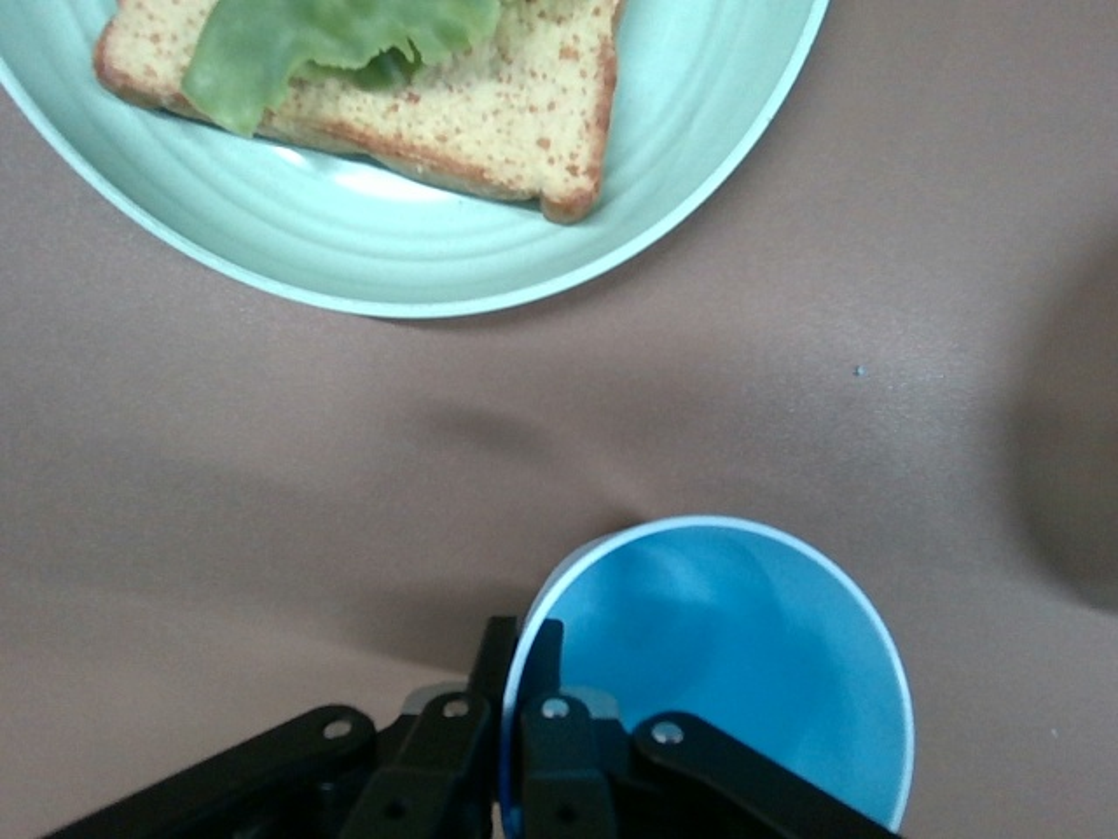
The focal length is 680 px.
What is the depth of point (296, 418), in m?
0.19
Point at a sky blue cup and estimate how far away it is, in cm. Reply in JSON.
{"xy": [720, 619], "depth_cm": 18.5}
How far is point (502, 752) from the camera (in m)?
0.12
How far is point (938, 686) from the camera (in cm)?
21.6
